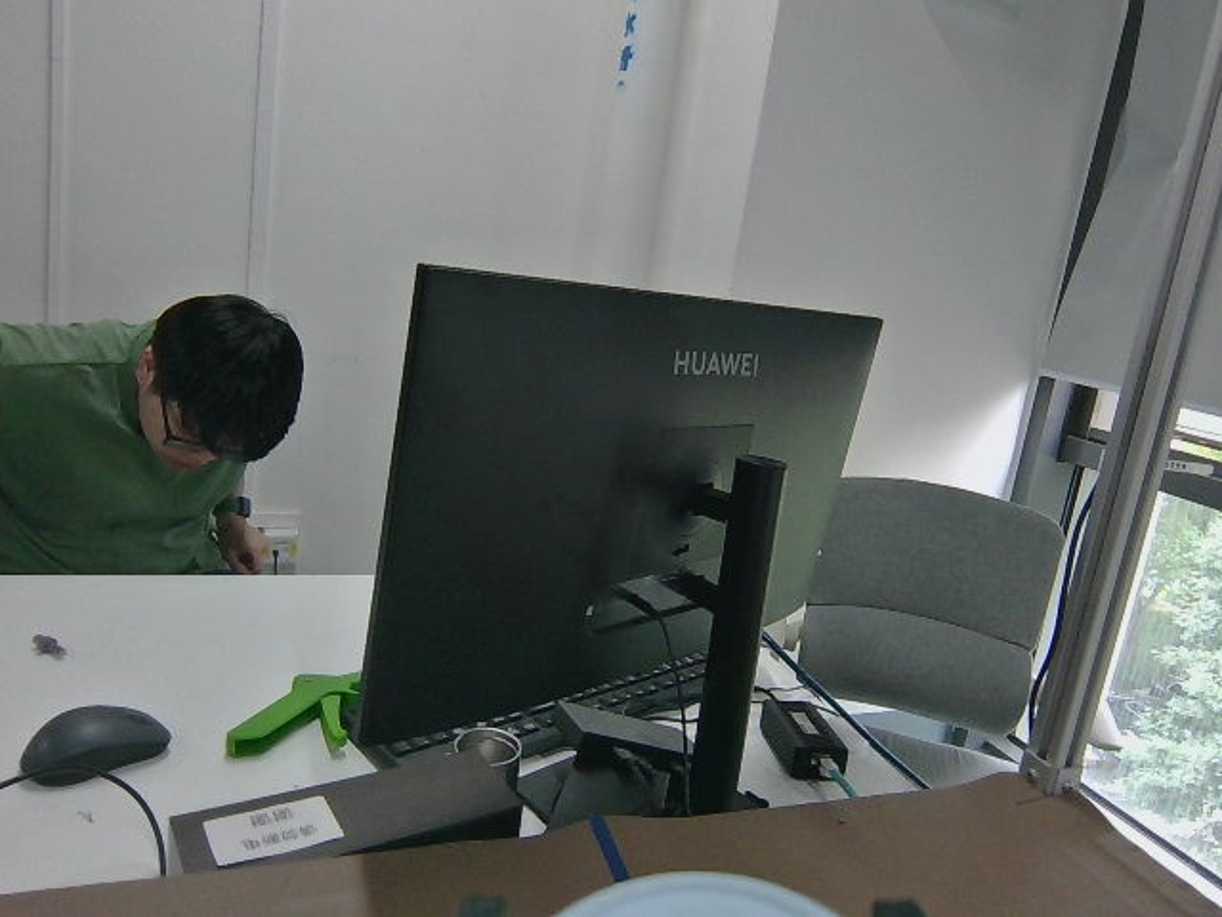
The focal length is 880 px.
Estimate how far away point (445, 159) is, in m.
2.261
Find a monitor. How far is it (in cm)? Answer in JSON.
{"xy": [569, 411], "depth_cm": 59.5}
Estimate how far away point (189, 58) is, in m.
1.998
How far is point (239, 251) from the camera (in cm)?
213.7
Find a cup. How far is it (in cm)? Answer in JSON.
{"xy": [493, 744], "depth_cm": 76.0}
